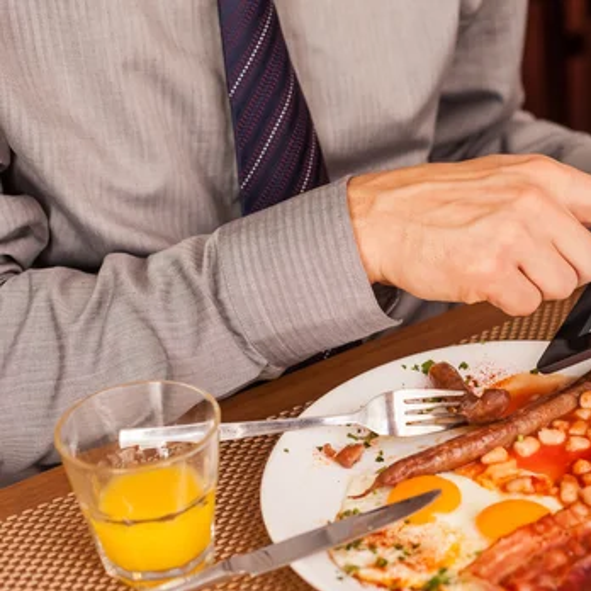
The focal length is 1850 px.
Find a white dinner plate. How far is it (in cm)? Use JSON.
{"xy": [326, 488], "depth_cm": 92.9}
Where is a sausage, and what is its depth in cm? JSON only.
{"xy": [496, 432], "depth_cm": 94.7}
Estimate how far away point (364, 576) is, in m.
0.864
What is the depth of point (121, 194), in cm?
111.0
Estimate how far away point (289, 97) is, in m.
1.104
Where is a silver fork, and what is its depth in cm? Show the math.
Position in the image: (371, 416)
Edge pixels: (119, 440), (459, 403)
Apparent span = sqrt((459 - 119)**2 + (440 - 403)**2) = 342 px
Actual span ~ 18.0 cm
Distance from the camera = focal length * actual span / apparent span = 1850 * 18.0 / 342 = 97.4 cm
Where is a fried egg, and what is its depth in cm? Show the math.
Position in the image: (435, 535)
Edge pixels: (333, 559), (561, 506)
Apparent span = sqrt((561 - 333)**2 + (559 - 506)**2) = 234 px
Actual span ~ 11.2 cm
Distance from the camera = focal length * actual span / apparent span = 1850 * 11.2 / 234 = 88.5 cm
